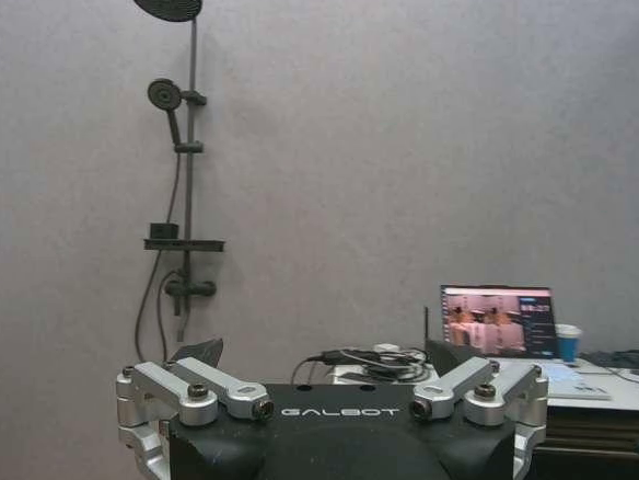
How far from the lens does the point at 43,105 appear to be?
5.585 ft

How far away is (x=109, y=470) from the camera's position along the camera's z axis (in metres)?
1.645

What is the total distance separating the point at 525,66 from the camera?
1.584 metres

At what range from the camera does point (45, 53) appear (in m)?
1.707

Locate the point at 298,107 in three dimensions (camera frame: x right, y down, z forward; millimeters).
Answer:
(-83, -502, 1634)

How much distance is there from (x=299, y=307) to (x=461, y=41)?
1154 mm

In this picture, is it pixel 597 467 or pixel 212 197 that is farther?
pixel 212 197

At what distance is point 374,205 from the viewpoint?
5.269 ft

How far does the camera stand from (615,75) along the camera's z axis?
5.128 ft

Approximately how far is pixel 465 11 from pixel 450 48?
147mm

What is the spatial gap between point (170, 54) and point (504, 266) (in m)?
1.512

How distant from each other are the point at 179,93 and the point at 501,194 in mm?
1197

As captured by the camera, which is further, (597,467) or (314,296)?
(314,296)

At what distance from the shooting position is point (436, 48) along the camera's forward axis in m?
1.605

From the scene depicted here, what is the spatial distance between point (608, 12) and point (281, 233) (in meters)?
1.415

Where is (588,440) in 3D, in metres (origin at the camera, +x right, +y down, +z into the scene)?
(0.653, 0.487, 1.047)

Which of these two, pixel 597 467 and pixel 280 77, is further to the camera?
pixel 280 77

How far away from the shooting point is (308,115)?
163.1 centimetres

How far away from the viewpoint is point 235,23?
1.658 m

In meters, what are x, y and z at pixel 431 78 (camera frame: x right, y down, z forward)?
(0.413, -0.597, 1.604)

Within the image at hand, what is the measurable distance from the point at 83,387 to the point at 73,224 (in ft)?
2.154
